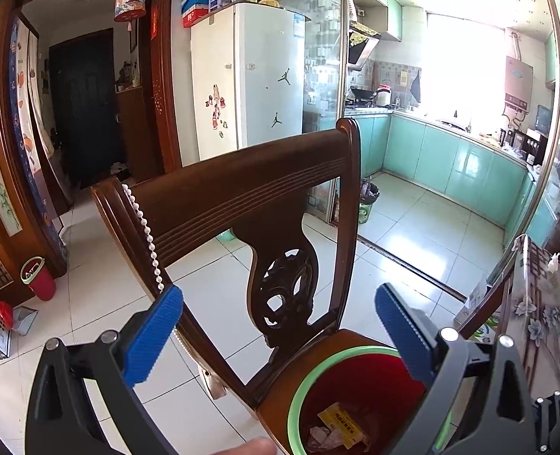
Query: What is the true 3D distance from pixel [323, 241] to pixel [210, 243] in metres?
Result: Roughly 0.77 meters in a straight line.
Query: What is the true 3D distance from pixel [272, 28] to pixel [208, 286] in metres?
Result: Roughly 1.46 meters in a straight line.
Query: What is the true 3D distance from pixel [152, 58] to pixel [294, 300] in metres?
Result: Roughly 1.76 meters in a straight line.
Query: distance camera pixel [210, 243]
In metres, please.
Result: Looks like 1.58 meters.
